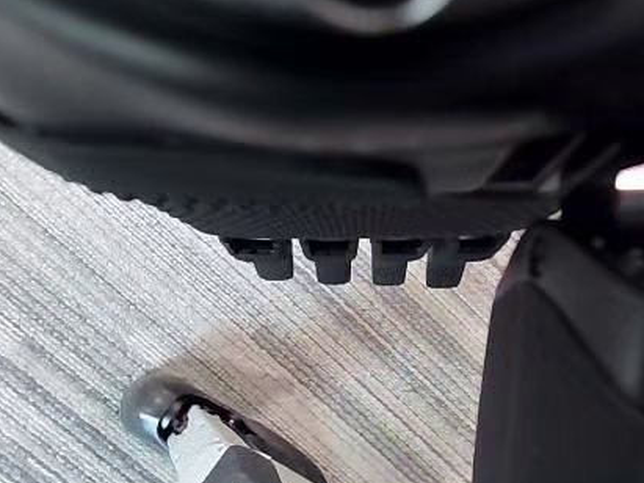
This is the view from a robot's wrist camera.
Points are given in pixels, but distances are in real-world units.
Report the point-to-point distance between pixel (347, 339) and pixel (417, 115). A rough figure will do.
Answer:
427 mm
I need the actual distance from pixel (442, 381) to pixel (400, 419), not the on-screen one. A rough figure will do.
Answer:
64 mm
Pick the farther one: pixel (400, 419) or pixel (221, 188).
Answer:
Pixel (400, 419)
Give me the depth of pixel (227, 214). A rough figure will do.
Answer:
76 mm
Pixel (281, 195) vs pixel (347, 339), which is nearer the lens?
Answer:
Pixel (281, 195)
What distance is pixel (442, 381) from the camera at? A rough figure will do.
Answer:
473 mm
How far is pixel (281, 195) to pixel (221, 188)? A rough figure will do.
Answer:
8 mm
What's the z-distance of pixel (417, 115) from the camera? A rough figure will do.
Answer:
48 mm
